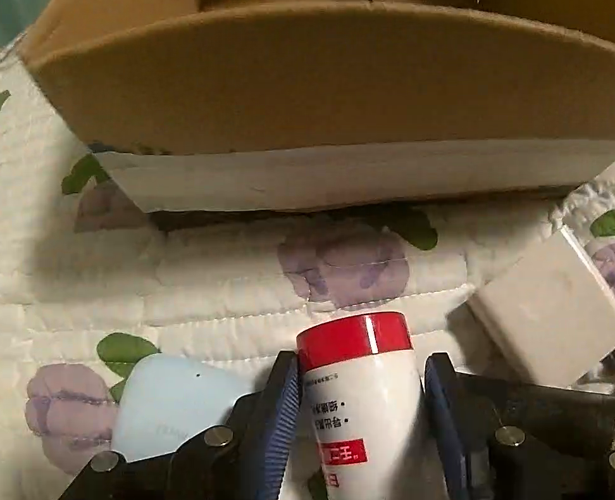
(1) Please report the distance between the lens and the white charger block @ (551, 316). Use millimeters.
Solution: In this image, the depth of the white charger block @ (551, 316) is roughly 117 mm.
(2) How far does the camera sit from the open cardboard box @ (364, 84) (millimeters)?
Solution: The open cardboard box @ (364, 84) sits 89 mm from the camera.
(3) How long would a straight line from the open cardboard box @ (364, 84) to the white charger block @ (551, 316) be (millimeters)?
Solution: The direct distance between the open cardboard box @ (364, 84) and the white charger block @ (551, 316) works out to 100 mm.
